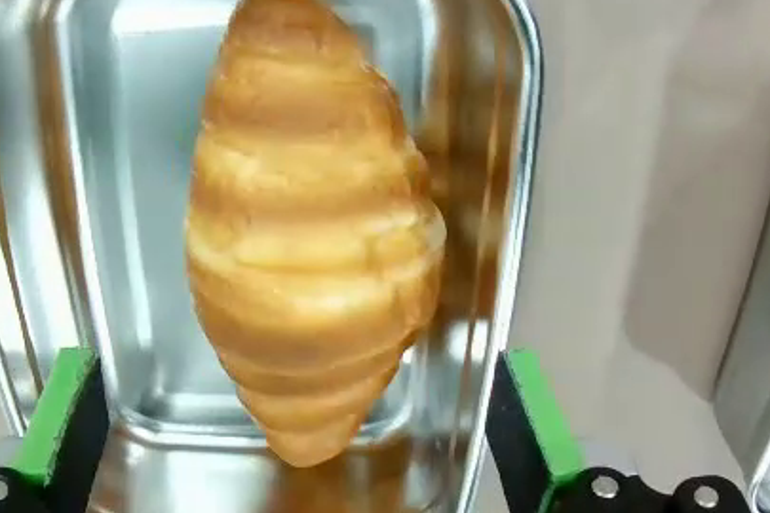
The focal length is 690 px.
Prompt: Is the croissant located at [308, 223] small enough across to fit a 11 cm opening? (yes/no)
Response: yes

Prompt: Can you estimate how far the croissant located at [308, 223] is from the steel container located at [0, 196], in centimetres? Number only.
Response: 7.6

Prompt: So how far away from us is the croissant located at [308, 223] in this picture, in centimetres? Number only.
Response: 15.5

